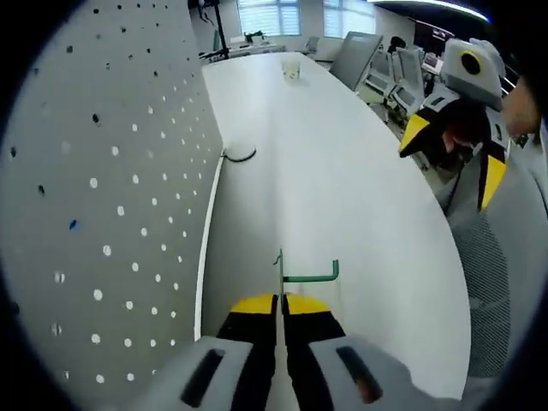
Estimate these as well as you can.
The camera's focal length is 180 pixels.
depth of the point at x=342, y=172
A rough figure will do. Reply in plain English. Roughly 25 cm from the viewpoint.
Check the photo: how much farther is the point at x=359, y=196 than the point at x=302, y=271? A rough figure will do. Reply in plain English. Something like 5 cm.
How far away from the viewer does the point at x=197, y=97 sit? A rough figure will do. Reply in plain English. Approximately 18 cm.
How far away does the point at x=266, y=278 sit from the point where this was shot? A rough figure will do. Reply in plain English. About 18 cm.
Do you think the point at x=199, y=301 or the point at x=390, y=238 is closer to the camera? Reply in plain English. It's the point at x=199, y=301.
